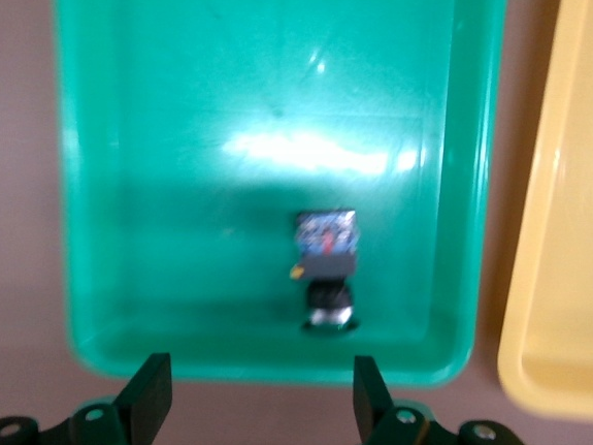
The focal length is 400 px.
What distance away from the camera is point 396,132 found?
0.254 metres

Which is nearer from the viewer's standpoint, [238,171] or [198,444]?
[238,171]

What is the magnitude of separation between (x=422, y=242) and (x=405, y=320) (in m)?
0.054

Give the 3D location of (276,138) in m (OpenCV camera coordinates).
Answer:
(-0.012, -0.053, 0.255)

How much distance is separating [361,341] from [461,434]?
0.553 feet

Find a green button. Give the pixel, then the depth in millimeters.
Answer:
[327,267], 234 millimeters

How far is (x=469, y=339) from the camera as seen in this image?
0.815 feet

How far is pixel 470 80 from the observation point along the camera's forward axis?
9.38 inches

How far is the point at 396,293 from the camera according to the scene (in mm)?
267

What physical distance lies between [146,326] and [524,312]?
0.241 metres

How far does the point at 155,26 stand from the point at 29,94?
9.1 cm

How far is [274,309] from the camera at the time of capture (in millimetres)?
268

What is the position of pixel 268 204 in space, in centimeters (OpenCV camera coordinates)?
(-1.8, -1.1, 26.0)

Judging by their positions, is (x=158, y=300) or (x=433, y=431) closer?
(x=433, y=431)

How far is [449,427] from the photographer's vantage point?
278mm

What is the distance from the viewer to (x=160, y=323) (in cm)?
26.7

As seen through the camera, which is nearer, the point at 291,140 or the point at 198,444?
the point at 291,140

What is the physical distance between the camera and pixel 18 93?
9.81 inches

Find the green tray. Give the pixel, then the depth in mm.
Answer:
(93,185), 243 mm
